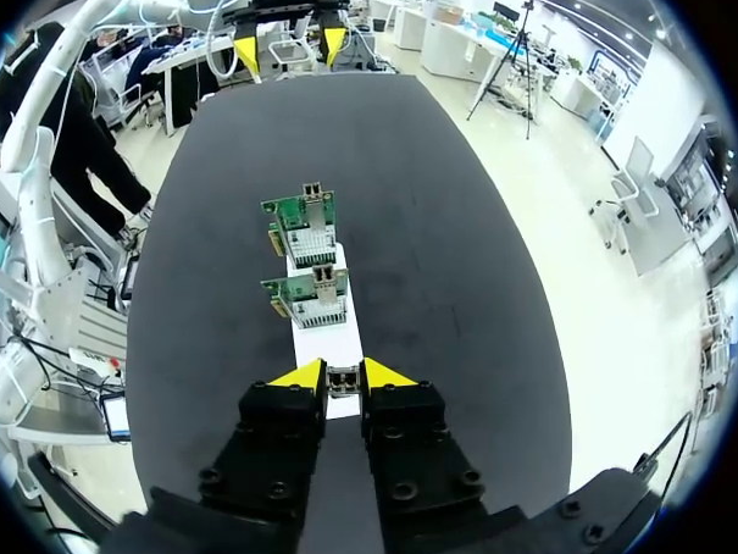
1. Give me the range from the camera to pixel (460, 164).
Around 0.457 m.
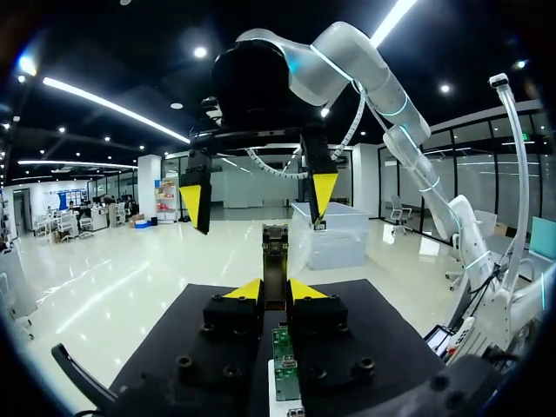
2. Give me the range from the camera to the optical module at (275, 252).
Around 0.124 m.
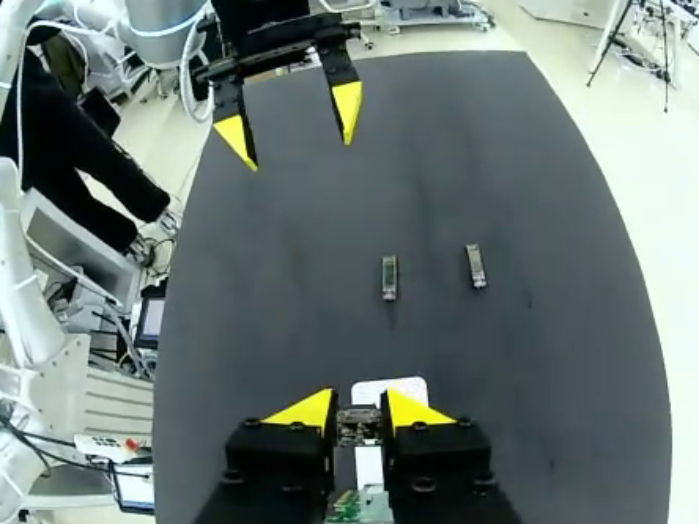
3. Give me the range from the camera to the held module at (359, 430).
Around 0.119 m.
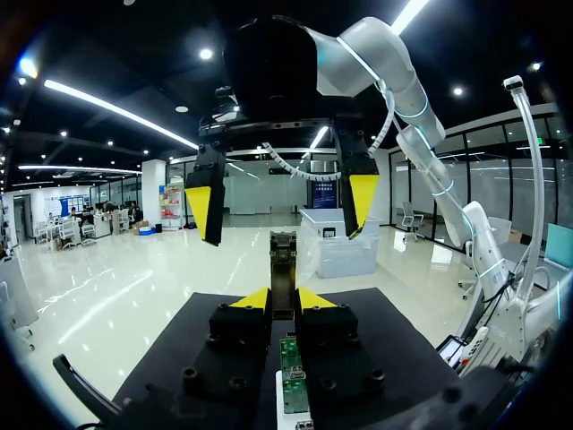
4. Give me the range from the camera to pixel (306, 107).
Around 0.133 m.
